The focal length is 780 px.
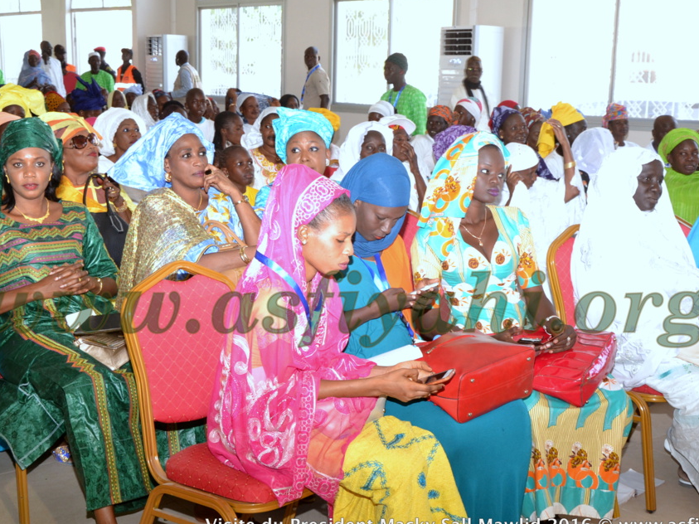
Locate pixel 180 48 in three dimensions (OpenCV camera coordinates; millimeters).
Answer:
(-3335, -4210, 15417)

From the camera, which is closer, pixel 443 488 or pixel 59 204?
pixel 443 488

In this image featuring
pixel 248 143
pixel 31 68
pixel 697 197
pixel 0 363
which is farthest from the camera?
pixel 31 68

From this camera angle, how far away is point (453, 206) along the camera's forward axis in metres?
2.93

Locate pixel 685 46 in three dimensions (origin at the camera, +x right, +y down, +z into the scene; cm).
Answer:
(392, -252, 906)

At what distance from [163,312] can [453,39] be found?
902cm

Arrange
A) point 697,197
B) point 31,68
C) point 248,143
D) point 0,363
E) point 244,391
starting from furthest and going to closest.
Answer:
point 31,68 → point 248,143 → point 697,197 → point 0,363 → point 244,391

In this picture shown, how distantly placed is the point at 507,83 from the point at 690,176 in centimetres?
647

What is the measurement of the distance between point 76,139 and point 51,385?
5.50ft

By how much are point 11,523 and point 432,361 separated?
1.70 metres

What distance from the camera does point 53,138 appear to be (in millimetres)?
2975

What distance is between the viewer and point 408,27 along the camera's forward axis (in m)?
11.9

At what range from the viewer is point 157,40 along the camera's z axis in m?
15.3

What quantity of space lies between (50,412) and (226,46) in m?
13.1

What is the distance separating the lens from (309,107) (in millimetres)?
10880

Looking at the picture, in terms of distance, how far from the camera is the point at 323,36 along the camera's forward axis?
42.5 feet

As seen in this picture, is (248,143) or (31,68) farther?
(31,68)

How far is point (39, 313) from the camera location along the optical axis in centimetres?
292

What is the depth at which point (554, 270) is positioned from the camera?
3.11 m

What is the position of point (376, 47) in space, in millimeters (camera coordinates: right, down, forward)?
(421, -3397, 12357)

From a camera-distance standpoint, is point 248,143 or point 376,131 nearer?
point 376,131

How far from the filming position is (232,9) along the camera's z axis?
47.7ft

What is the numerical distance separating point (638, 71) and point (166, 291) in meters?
8.55
